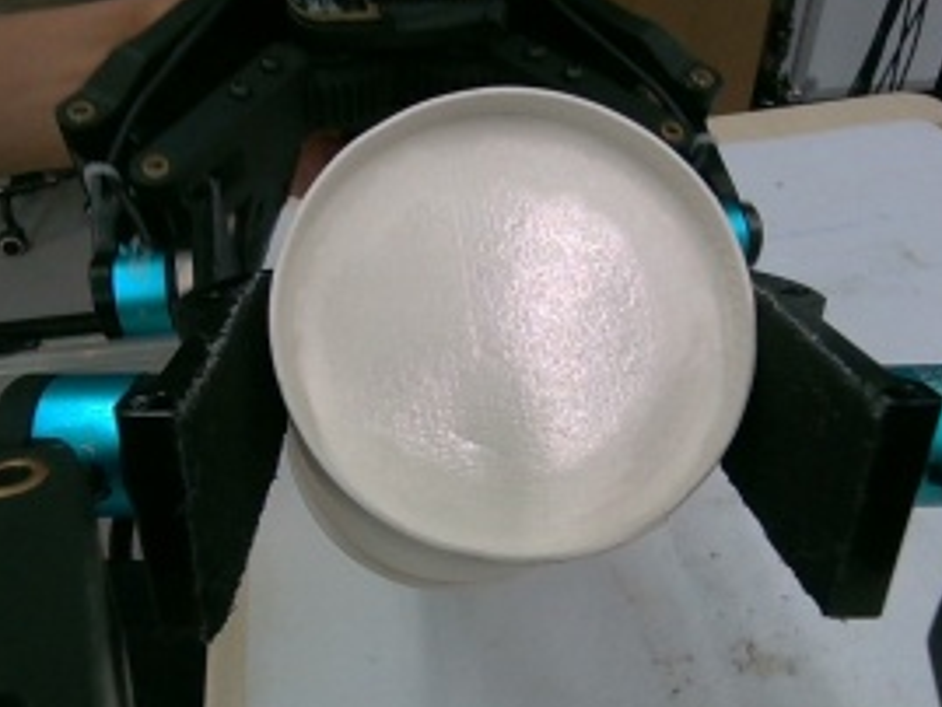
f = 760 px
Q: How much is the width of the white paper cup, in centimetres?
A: 5.8 cm
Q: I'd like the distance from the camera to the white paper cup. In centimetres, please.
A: 9.5 cm
